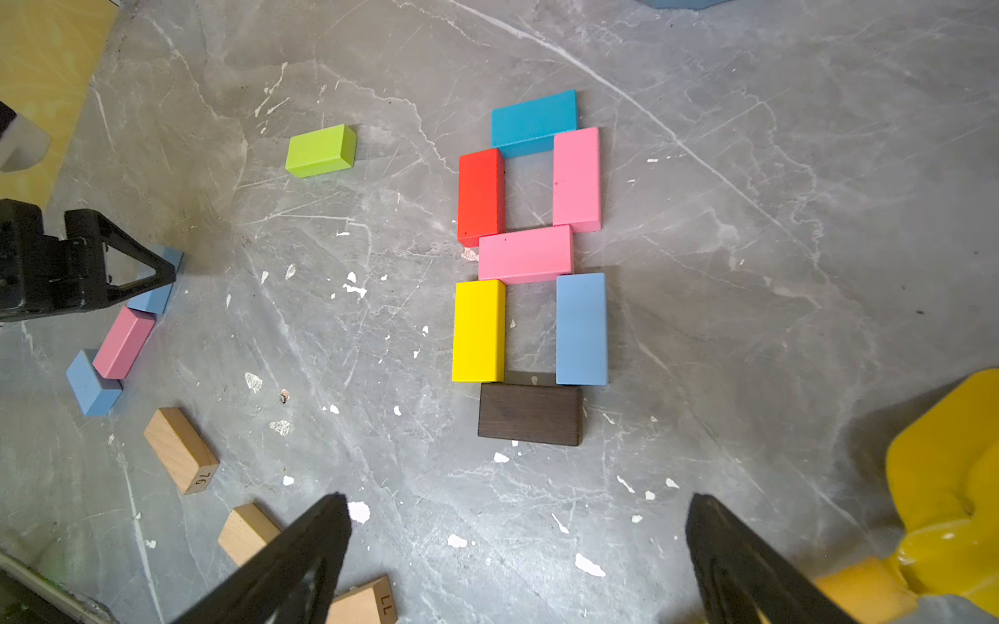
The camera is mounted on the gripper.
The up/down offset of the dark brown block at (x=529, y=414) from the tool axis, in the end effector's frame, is 4.9 cm down.
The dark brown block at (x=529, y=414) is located 10.5 cm from the end effector's fingertips.
